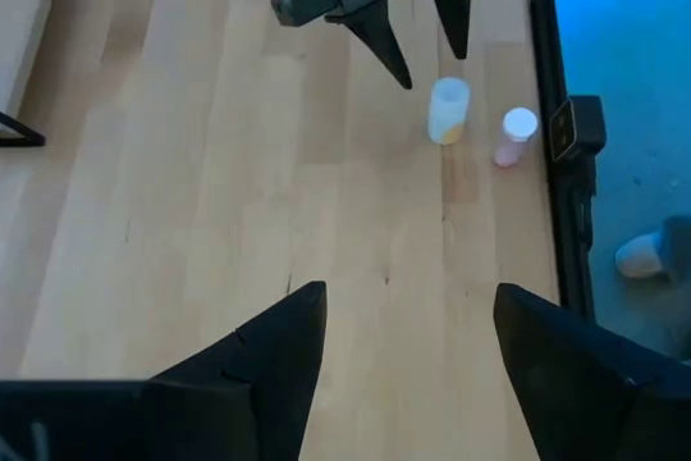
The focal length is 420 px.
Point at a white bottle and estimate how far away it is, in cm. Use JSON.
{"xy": [451, 88], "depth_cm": 34.6}
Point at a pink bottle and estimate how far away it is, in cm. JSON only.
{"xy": [518, 119], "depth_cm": 33.2}
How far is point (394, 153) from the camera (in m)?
0.399
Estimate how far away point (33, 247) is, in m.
0.401
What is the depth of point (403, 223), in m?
0.378
